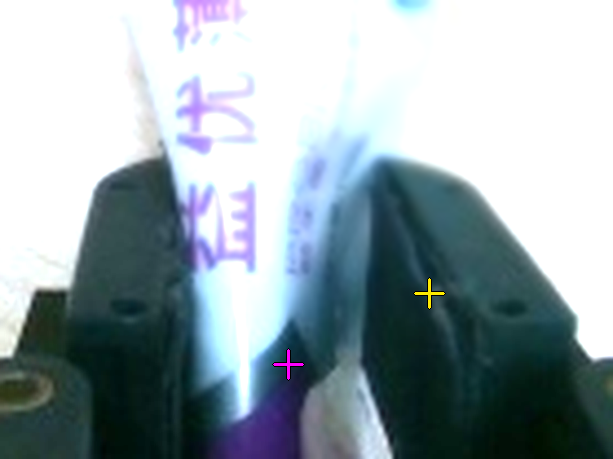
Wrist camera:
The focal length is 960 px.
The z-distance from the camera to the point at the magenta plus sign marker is 3 inches.
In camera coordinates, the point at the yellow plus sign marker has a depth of 3 inches.
